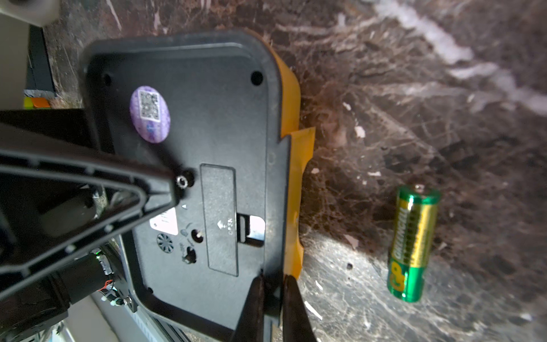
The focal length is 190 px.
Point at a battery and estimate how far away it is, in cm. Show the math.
Location: (412, 244)
Edges: (400, 298), (419, 193)
Span in pixels = √((419 - 400)² + (298 - 193)²) = 107 px
Actual span ≈ 4.6 cm
Depth = focal length × actual span / span in pixels = 190 × 4.6 / 107 = 8.2 cm
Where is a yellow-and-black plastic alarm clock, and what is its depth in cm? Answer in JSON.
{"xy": [189, 118], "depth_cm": 9.3}
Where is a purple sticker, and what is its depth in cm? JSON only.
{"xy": [149, 114], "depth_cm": 10.0}
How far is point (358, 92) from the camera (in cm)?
8.7
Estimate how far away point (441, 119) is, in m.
0.075
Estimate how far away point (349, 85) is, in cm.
8.8
